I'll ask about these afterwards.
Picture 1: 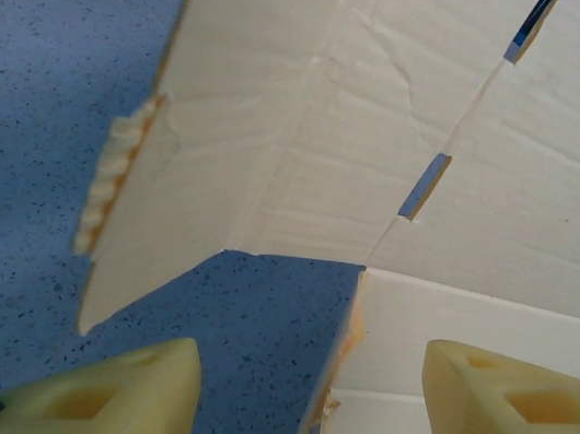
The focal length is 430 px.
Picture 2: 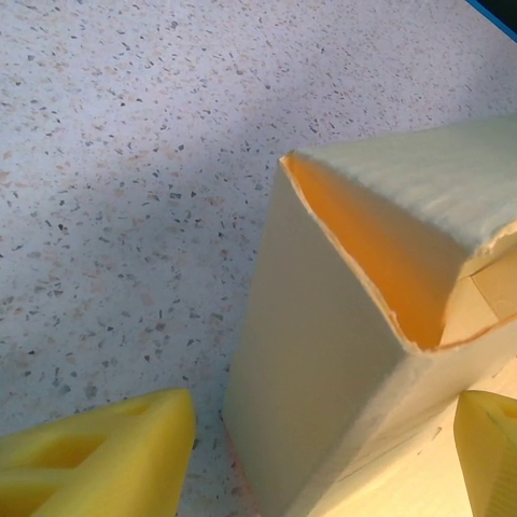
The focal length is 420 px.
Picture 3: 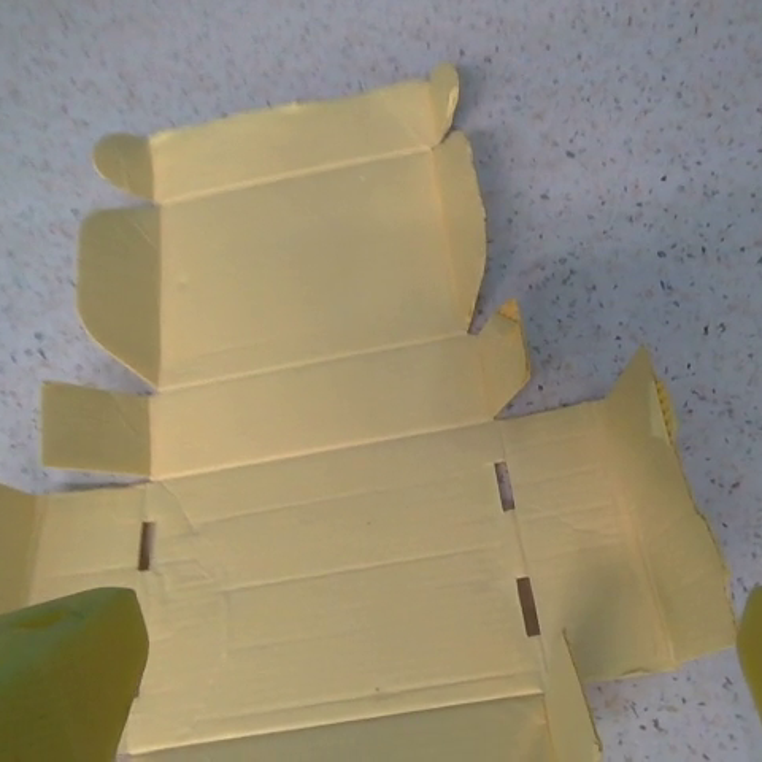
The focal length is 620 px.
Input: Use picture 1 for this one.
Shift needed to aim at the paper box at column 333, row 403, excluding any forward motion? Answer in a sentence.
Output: In the wrist camera view, aligning the jaws with the paper box at column 333, row 403 takes a move of 7 mm right and 40 mm down.
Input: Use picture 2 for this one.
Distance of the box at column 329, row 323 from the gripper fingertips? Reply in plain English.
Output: Distance from the fingertips to the box at column 329, row 323: 34 mm.
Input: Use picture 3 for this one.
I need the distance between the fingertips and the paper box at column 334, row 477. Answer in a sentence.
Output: Distance from the claw tips to the paper box at column 334, row 477 is estimated at 165 mm.
